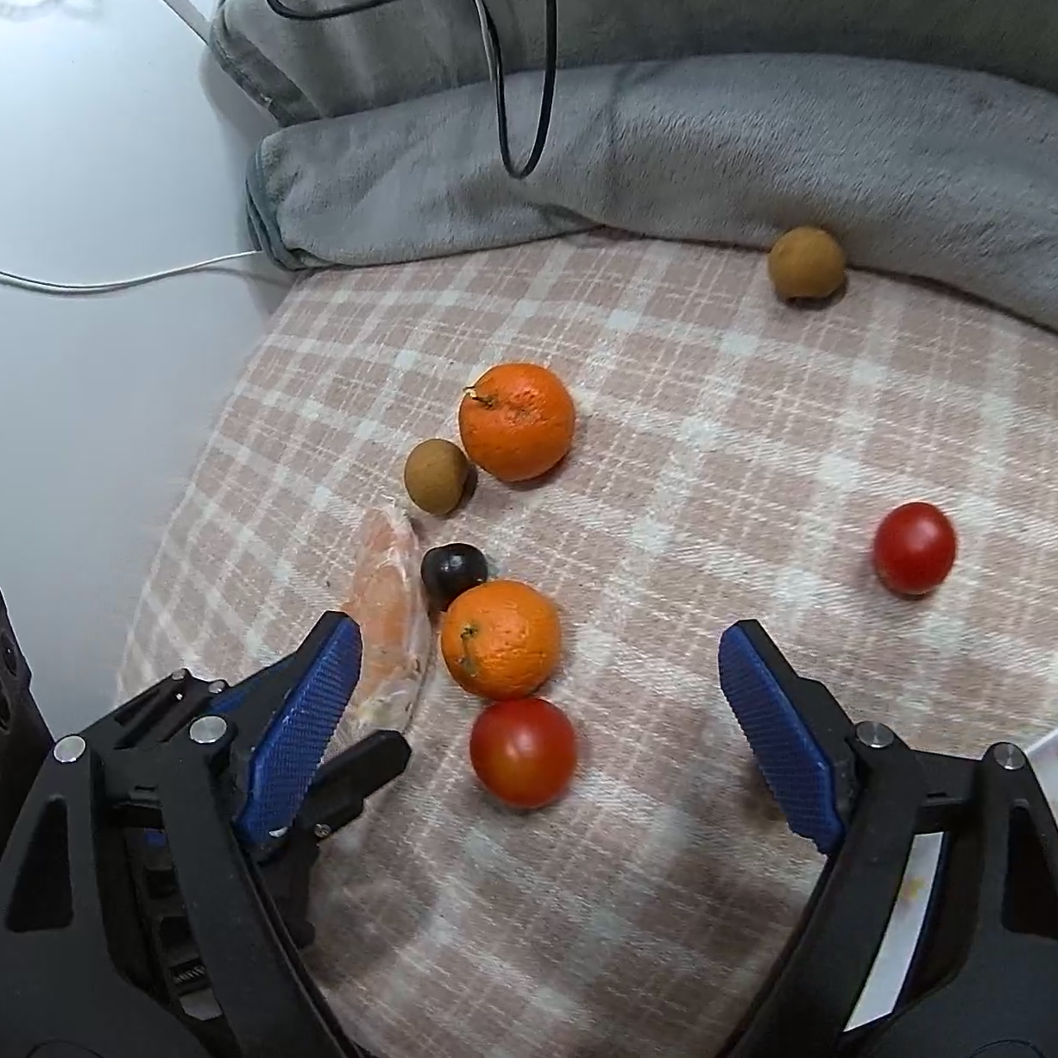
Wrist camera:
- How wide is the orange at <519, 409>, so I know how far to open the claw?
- 3.9 cm.
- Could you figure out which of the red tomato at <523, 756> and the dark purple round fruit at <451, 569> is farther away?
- The dark purple round fruit.
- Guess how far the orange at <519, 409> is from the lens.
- 17.2 cm.
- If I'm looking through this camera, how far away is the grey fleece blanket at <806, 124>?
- 13.3 cm.
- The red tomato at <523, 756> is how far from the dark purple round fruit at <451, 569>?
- 6.7 cm.
